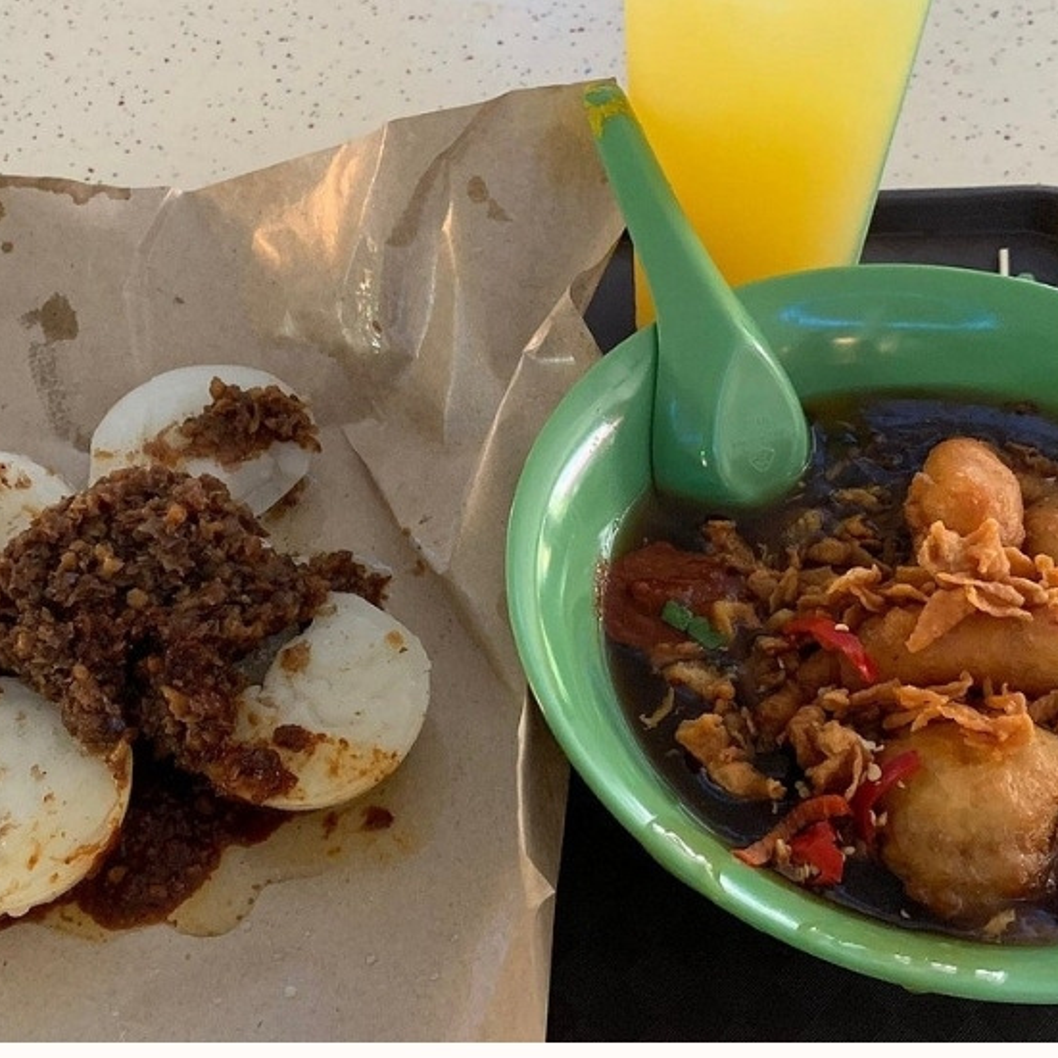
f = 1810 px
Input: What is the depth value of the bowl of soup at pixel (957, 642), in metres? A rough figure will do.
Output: 0.41m
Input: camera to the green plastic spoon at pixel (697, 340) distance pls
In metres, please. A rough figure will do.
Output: 0.44m
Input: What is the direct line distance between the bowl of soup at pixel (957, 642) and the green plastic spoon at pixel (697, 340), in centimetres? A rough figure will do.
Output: 10cm
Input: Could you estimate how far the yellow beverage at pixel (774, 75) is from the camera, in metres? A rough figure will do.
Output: 0.45m
